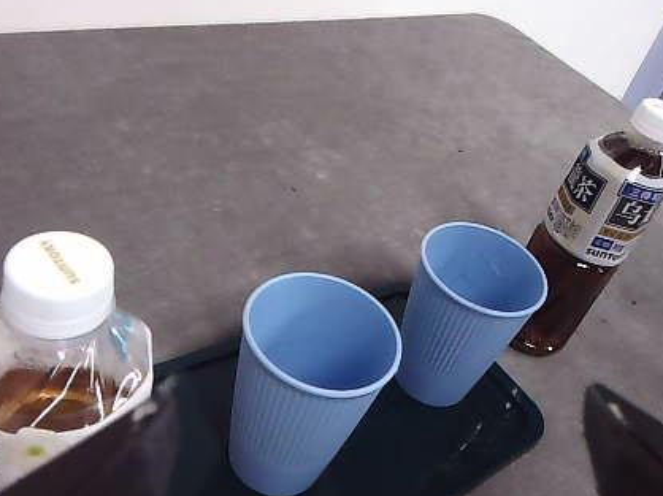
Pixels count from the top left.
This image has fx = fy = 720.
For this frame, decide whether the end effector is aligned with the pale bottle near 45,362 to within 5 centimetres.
Nope
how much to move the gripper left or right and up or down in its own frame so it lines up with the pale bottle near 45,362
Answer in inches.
4.0 inches left, 1.6 inches down
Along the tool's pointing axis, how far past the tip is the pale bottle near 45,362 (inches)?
Approx. 3.4 inches
